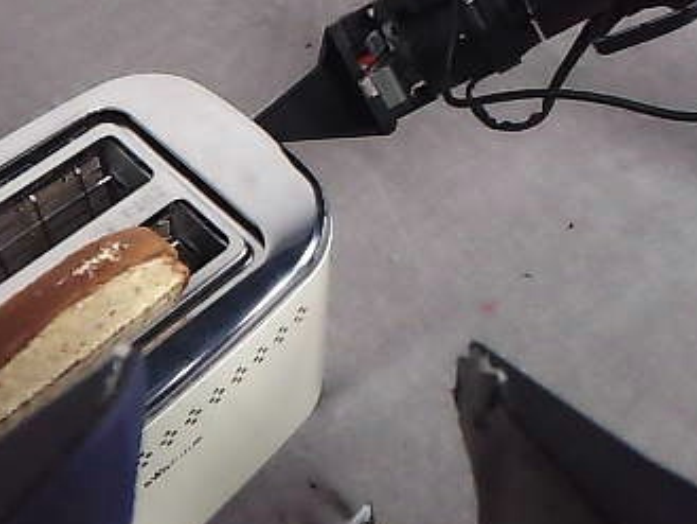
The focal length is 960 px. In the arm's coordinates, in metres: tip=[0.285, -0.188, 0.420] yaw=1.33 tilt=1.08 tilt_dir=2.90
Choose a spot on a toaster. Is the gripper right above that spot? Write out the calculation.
Toaster: pixel (244, 245)
Where the gripper would land: below the image
Error right in the image ≈ -0.029 m
Error up in the image ≈ 0.191 m
Image right, in the arm's axes = (cos(yaw), sin(yaw)) = (cos(1.33), sin(1.33)) = (0.238, 0.971)
Image up, in the arm's axes = (-sin(yaw), cos(yaw)) = (-0.971, 0.238)
Move = error right * image right + error up * image up = -0.029 * (0.238, 0.971) + 0.191 * (-0.971, 0.238) = (-0.192, 0.017) m
New position = tip + move = (0.285, -0.188) + (-0.192, 0.017) = (0.093, -0.171) m
Length of the move = sqrt((-0.192)^2 + 0.017^2) = 0.193 m
Lined up (within 0.02 m)? 0.193 >= 0.02, so no
